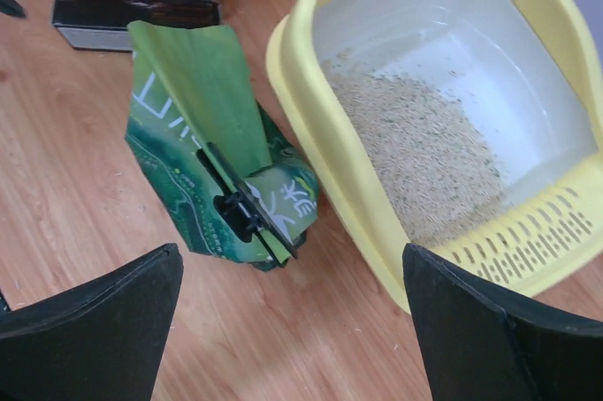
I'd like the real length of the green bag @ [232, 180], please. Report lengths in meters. Along its longest axis, the green bag @ [232, 180] measures 0.188 m.
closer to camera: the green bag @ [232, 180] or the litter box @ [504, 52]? The nearer to the camera, of the green bag @ [232, 180] and the litter box @ [504, 52], is the green bag.
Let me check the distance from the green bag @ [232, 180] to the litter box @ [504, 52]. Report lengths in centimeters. The distance separating the green bag @ [232, 180] and the litter box @ [504, 52] is roughly 38.0 cm.
